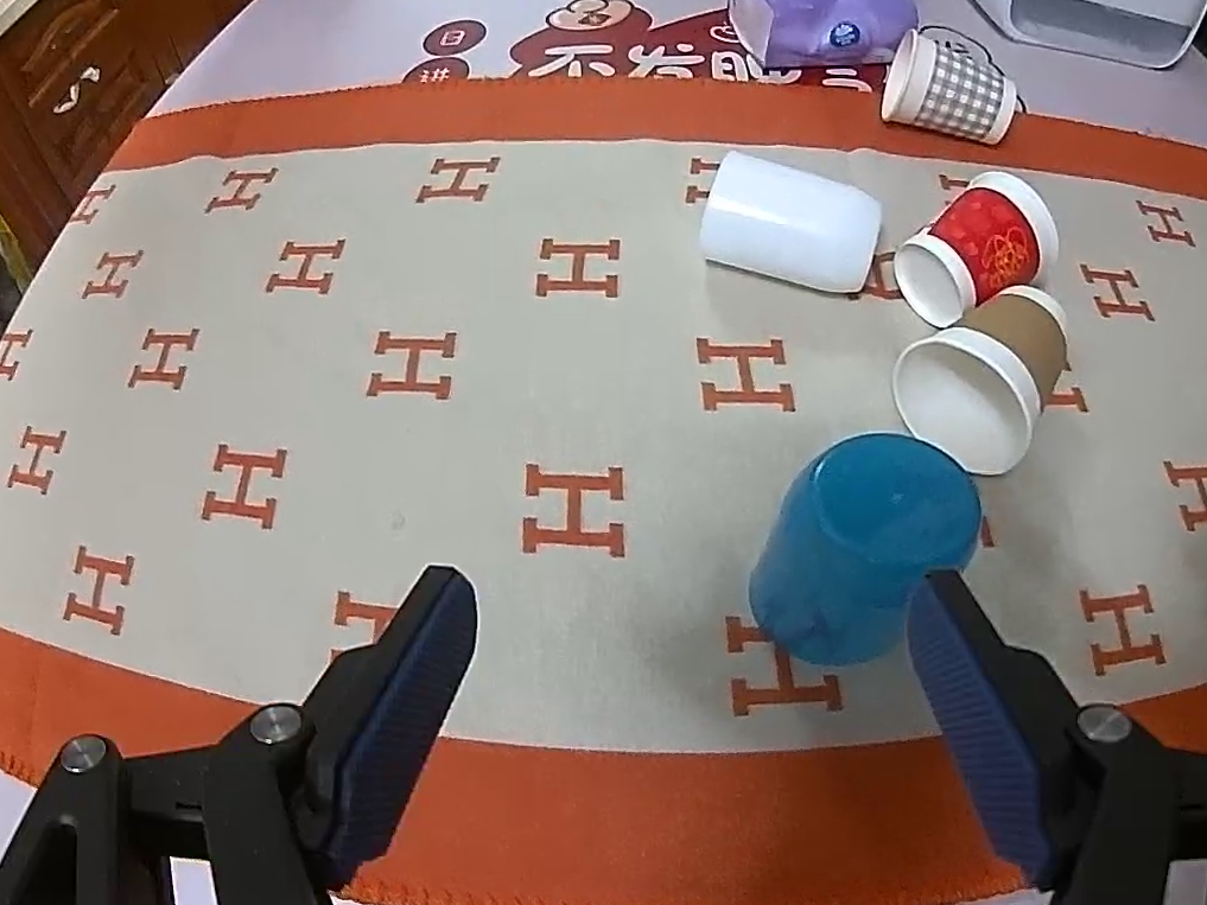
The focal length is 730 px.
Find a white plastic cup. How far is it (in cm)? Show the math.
Location: (770, 218)
Endpoints: (707, 201), (875, 249)
Size in the image = √((875 − 707)² + (249 − 201)²) = 175 px
Physical size ≈ 9.5 cm
Depth = focal length × physical size ÷ size in the image = 730 × 9.5 ÷ 175 = 39.6 cm
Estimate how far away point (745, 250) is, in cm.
39.8
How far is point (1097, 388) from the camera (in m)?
0.396
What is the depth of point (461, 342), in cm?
38.9
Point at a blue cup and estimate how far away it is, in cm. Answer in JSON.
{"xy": [882, 512], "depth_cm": 23.2}
